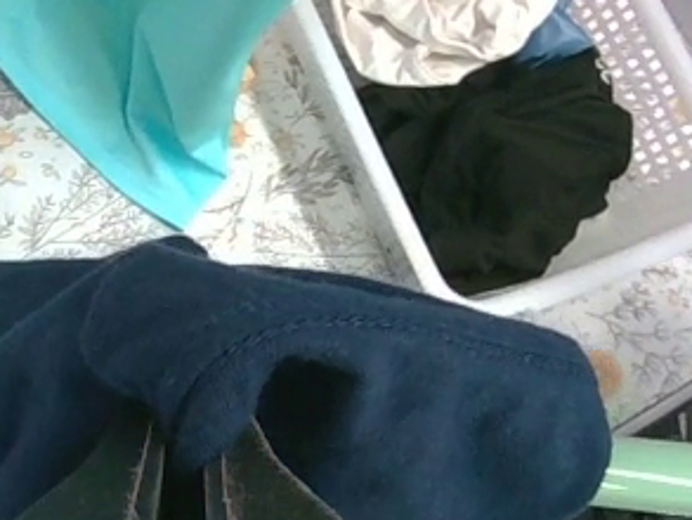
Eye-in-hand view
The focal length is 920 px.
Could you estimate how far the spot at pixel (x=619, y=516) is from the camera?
Estimated at 26.5 inches.
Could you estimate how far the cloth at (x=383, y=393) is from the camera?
Estimated at 5.6 inches.
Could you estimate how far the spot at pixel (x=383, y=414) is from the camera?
Estimated at 5.7 inches.
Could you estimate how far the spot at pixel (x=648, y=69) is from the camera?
Estimated at 28.0 inches.
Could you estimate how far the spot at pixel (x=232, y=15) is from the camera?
Estimated at 17.6 inches.
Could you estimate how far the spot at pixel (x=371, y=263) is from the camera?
Estimated at 26.9 inches.
